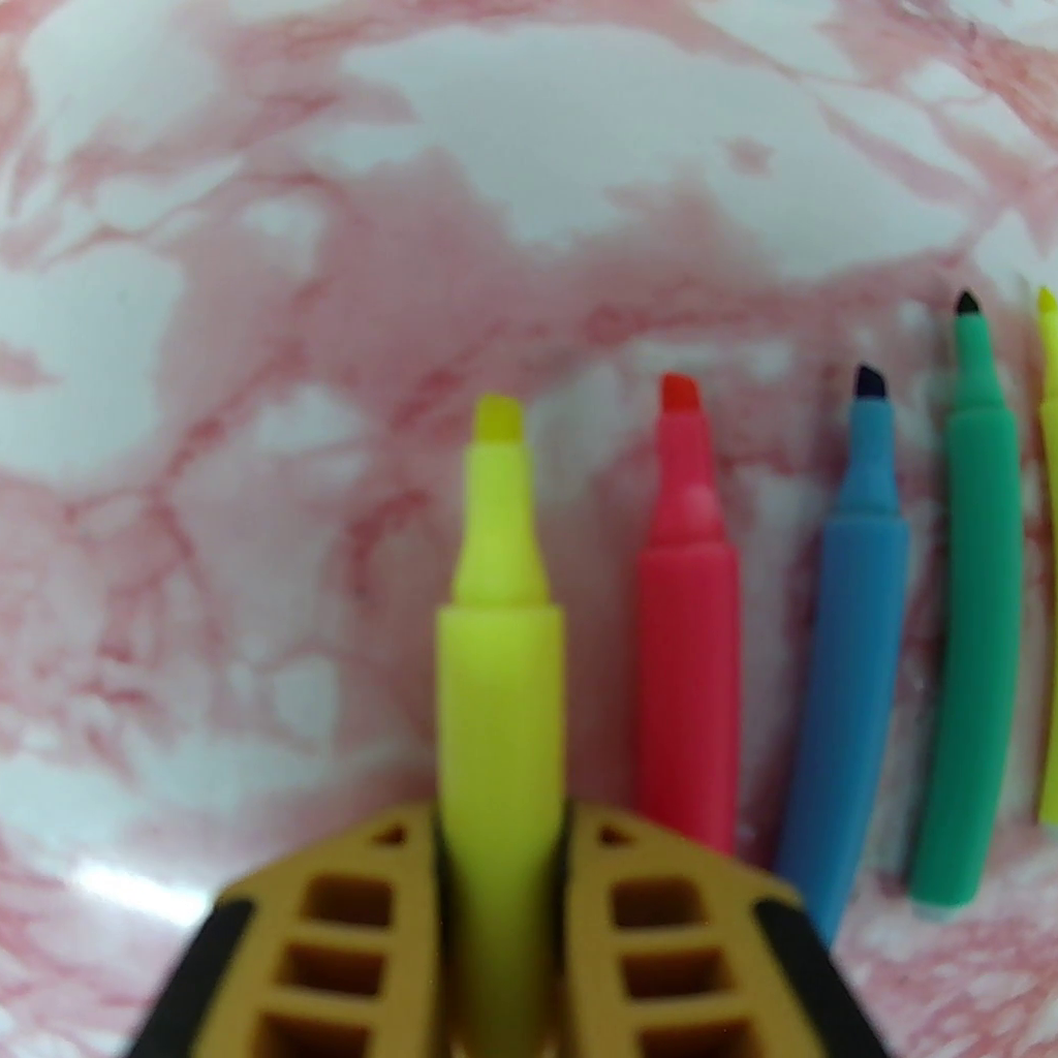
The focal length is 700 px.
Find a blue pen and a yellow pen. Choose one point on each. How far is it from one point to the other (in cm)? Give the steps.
Blue pen: at (865, 546), depth ~ 9.4 cm
Yellow pen: at (497, 629), depth ~ 7.8 cm
Offset in the image plane ~ 5.5 cm
Depth offset = 9.4 - 7.8 = 1.6 cm
Total distance = sqrt(offset in the image plane**2 + depth offset**2) = sqrt(5.5**2 + 1.6**2) = 5.7 cm
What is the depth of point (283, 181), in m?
0.105
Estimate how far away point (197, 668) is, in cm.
9.6
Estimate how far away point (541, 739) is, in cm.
7.8
